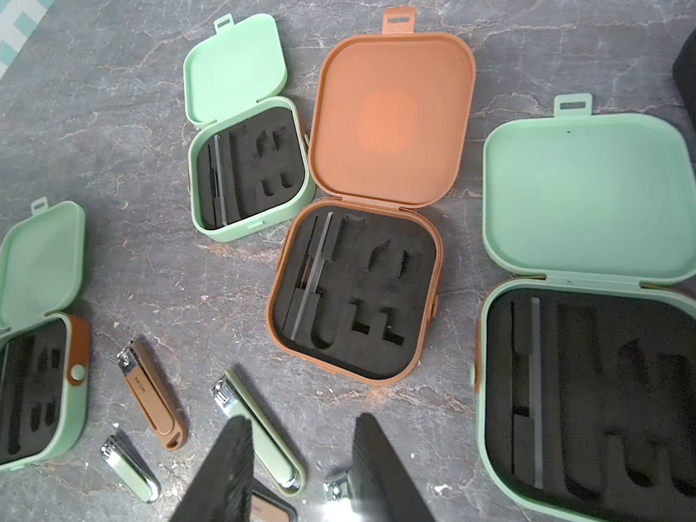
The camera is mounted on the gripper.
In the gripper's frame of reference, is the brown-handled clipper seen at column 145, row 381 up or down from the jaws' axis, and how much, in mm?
The up/down move of the end effector in its own frame that lines it up with the brown-handled clipper seen at column 145, row 381 is 125 millimetres down.
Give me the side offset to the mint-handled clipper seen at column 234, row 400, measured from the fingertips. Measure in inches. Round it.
2 inches to the left to line up with the mint-handled clipper seen at column 234, row 400.
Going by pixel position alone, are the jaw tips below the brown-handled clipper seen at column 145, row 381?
Yes.
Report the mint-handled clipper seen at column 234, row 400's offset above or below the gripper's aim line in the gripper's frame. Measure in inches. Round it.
The up/down move of the end effector in its own frame that lines it up with the mint-handled clipper seen at column 234, row 400 is 5 inches down.
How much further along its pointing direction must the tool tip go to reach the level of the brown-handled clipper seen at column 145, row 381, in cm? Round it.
14 centimetres.
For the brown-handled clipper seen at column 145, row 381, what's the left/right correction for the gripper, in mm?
Around 122 millimetres to the left.
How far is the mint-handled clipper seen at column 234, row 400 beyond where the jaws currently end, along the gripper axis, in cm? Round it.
12 centimetres ahead.
